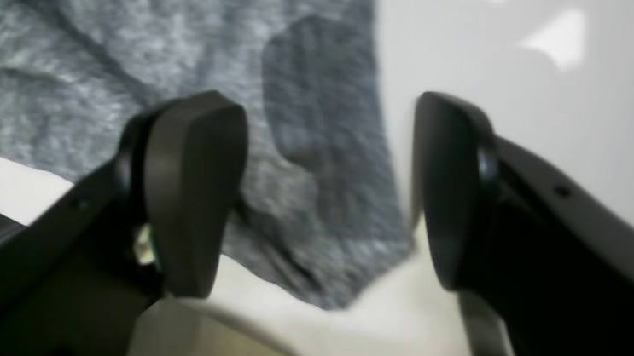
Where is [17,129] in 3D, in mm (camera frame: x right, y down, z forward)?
(-128, -21, 199)

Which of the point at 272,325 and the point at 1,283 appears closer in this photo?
the point at 1,283

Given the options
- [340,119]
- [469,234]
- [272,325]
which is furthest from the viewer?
[272,325]

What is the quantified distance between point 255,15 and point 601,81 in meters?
0.093

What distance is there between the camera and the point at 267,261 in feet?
0.558

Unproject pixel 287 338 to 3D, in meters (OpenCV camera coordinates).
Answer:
(-0.012, 0.064, 0.192)

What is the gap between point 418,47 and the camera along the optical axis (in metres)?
0.122

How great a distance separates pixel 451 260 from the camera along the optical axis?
0.305 ft

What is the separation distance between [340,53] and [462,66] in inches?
1.34

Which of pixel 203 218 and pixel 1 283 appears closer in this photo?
pixel 1 283

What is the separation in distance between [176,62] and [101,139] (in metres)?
0.050

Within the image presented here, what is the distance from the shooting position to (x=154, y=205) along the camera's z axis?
8.1cm

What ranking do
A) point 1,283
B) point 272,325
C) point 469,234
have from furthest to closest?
1. point 272,325
2. point 469,234
3. point 1,283

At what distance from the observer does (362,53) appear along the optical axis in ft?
0.424

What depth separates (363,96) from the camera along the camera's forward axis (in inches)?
5.29

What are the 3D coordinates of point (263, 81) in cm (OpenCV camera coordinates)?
(-1.7, -3.0, 14.4)

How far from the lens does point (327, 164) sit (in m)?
0.147

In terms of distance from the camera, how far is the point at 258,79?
145 millimetres

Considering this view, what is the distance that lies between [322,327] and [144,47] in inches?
4.76

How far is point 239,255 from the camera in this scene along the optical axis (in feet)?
0.574

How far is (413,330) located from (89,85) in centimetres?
14.7

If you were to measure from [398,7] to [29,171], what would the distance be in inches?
7.30
